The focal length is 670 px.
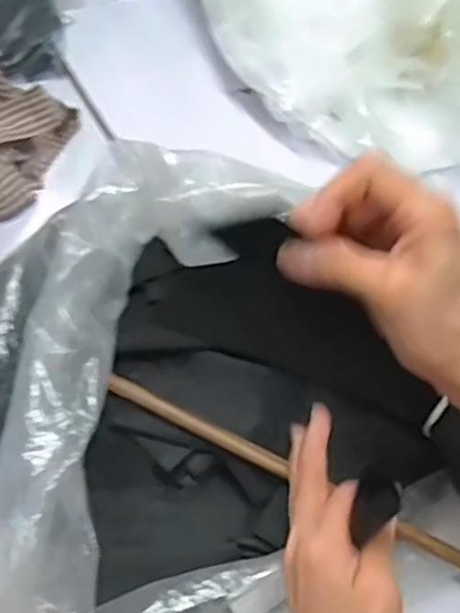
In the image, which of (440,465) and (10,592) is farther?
(440,465)

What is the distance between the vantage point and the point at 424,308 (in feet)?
1.019

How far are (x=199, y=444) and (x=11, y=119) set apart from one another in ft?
1.348

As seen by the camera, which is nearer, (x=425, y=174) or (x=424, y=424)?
(x=424, y=424)

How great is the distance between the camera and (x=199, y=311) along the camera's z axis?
53.0 centimetres

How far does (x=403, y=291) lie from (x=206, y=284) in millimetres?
244

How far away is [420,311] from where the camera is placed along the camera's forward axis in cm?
31.2

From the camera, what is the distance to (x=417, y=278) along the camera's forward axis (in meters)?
0.309

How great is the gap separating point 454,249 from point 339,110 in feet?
1.265

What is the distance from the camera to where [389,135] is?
0.634m

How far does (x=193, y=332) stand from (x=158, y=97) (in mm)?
422

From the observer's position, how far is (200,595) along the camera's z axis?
1.289 feet

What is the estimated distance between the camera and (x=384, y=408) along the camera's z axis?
48.0 centimetres

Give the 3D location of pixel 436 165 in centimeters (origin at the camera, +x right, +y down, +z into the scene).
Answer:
(20.5, -13.8, 65.5)

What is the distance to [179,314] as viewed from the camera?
524mm

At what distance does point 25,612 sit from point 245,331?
0.249 m

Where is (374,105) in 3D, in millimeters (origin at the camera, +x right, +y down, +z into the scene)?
(140, -191, 644)

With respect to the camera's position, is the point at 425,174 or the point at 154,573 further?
the point at 425,174

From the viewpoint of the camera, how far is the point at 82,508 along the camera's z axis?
0.413 meters

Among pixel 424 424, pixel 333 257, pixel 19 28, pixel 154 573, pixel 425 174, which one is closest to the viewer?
pixel 333 257

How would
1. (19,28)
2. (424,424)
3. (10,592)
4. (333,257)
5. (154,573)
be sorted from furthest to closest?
1. (19,28)
2. (424,424)
3. (154,573)
4. (10,592)
5. (333,257)

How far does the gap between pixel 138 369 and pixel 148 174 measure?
0.483 feet

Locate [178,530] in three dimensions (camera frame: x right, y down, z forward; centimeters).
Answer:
(-3.5, 15.5, 45.5)
